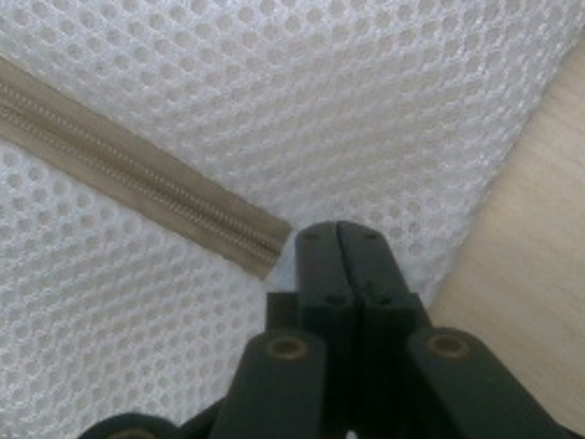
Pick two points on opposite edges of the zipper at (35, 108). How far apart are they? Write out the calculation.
Physical span ≈ 1.4 cm
Edges: (16, 143), (49, 86)
Span in pixels = sqrt((49 - 16)^2 + (143 - 86)^2) = 66 px
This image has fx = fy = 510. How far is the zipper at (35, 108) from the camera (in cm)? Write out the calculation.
Depth = focal length * physical span / span in pixels = 510 * 1.4 / 66 = 10.8 cm
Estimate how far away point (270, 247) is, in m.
0.109
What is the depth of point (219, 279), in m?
0.114
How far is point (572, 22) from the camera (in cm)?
9.8
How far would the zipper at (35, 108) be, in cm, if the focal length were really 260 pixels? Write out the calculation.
Depth = focal length * physical span / span in pixels = 260 * 1.4 / 66 = 5.5 cm
